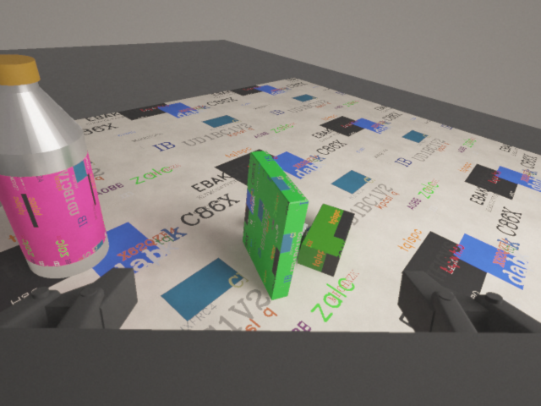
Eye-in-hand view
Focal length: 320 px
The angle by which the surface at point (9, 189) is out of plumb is 0°.
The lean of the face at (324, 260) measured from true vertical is 0°.
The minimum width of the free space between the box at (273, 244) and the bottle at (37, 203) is 5.4 inches.
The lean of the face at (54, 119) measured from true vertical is 31°.
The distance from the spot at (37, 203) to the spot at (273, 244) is 7.3 inches.
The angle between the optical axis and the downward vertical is 56°.
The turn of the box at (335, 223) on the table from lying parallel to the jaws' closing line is 68°.
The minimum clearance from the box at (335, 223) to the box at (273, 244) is 1.1 inches.
